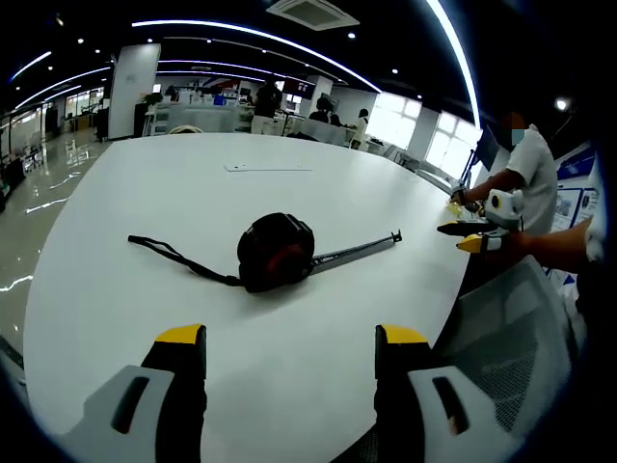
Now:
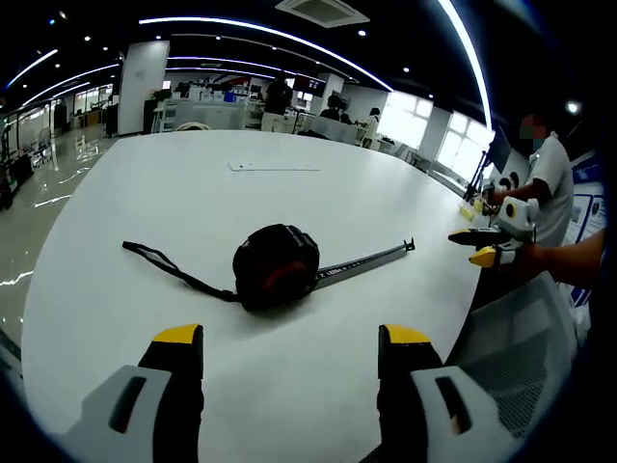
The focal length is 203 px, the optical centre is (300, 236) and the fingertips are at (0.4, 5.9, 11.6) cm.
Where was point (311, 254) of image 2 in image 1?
[308, 238]
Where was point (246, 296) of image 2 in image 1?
[249, 280]
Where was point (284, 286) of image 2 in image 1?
[285, 267]
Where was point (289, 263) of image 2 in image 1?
[289, 246]
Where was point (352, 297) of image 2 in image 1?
[345, 282]
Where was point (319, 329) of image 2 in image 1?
[316, 312]
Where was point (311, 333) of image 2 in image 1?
[309, 316]
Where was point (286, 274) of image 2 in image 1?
[287, 256]
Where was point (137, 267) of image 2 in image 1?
[143, 258]
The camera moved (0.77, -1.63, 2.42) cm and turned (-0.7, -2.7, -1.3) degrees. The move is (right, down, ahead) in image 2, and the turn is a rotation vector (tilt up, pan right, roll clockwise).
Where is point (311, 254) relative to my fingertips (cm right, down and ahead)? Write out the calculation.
Same point in image 1: (308, 238)
Lens distortion: small
With the camera's turn undone = (308, 238) rotated by (0.7, 2.7, 1.3) degrees = (318, 236)
Disparity in y = 236 - 254 = -18 px
Pixels from centre = 236 - 236 = 0 px
Depth = (focal length · move down - pixels from centre · move ahead) / disparity = (203 · (-1.63) - 0 · 2.42) / (-18) = (-330.89 - 0) / (-18) = -330.89 / (-18) = 18.4 cm
Right of the camera = (x - centre x) · depth / focal length = (311 - 300) · 18.4 / 203 = 1.0 cm
Down from the camera = (y - centre y) · depth / focal length = (254 - 236) · 18.4 / 203 = 1.6 cm
Offset = (right, down, depth) - fingertips = (1.0, 1.6, 18.4) - (0.4, 5.9, 11.6) = (0.6, -4.3, 6.8) cm
Would the fingertips close on that exact spot? no
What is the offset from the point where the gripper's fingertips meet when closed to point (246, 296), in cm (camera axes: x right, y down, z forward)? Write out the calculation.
Same point in image 1: (249, 280)
Lens distortion: too large to triangulate
Estimated depth ≈ 19.1 cm
Right of the camera ≈ -5.4 cm
Down from the camera ≈ 6.0 cm
Offset = (right, down, depth) - fingertips = (-5.4, 6.0, 19.1) - (0.4, 5.9, 11.6) = (-5.8, 0.1, 7.5) cm
Would the fingertips close on that exact spot? no
